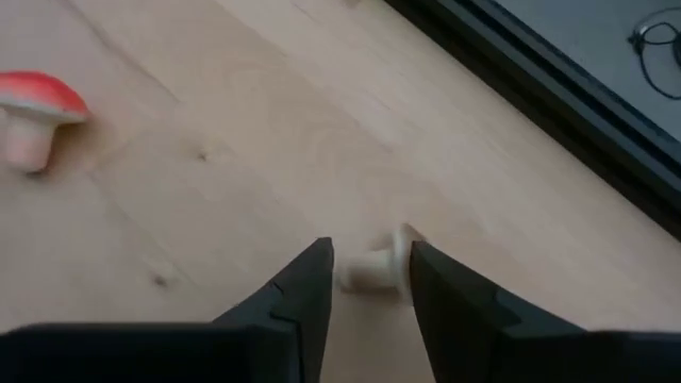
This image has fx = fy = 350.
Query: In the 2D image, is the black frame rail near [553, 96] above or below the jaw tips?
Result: The black frame rail near [553, 96] appears above the jaw tips in the 2D image.
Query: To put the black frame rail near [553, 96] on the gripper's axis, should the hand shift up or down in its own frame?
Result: To aim directly at the black frame rail near [553, 96], the end effector must shift, in its own frame, up.
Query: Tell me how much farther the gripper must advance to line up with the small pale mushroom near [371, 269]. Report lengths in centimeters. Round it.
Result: 2 cm.
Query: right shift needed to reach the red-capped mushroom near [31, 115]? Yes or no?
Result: No.
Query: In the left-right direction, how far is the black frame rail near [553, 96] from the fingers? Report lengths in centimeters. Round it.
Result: From here, 8 cm right.
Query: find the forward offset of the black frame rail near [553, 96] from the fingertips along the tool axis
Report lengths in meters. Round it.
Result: Roughly 0.07 m ahead of the tips.
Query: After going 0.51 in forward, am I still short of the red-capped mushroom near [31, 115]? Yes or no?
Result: Yes.
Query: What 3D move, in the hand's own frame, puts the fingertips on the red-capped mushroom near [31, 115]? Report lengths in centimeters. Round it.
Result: The gripper should go 12 cm left, 4 cm up and 3 cm forward.
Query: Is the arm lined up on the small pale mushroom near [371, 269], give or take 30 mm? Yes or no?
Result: Yes.
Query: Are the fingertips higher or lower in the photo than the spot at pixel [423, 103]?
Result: The fingertips are lower in the photo.
